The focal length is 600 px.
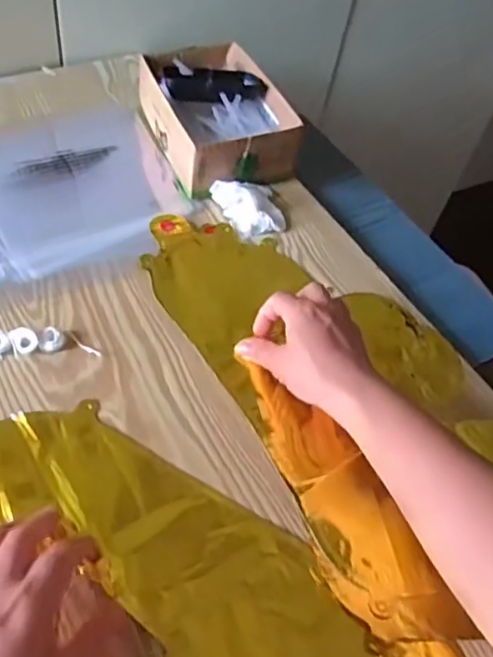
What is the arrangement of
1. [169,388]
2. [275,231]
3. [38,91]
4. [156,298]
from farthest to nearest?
[38,91], [275,231], [156,298], [169,388]

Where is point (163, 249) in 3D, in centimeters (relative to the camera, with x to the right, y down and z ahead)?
(-8.1, -7.8, 57.8)

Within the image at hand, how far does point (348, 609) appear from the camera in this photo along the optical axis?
0.41 metres

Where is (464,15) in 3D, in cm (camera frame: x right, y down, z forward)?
(50.2, -72.8, 139.7)

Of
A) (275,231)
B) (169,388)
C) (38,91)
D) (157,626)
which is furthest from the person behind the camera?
(38,91)

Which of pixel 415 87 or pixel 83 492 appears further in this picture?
pixel 415 87

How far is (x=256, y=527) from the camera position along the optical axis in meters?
0.43

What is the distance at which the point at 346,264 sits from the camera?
604mm

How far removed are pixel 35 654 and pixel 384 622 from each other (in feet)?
0.73

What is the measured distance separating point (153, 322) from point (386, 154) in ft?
4.31

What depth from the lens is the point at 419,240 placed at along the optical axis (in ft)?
2.19

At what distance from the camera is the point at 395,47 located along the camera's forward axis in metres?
1.52

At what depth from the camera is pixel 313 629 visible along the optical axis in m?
0.40

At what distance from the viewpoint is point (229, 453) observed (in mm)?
466

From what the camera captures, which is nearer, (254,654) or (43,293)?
(254,654)

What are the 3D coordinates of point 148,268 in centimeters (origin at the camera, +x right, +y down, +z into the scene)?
(-9.4, -5.8, 56.3)

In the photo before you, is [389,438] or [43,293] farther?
[43,293]

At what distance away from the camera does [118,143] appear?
0.67 metres

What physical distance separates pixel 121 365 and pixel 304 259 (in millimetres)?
219

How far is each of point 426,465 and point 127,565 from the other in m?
0.21

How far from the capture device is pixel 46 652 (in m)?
0.31

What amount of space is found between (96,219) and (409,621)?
441mm

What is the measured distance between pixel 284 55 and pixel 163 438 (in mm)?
706
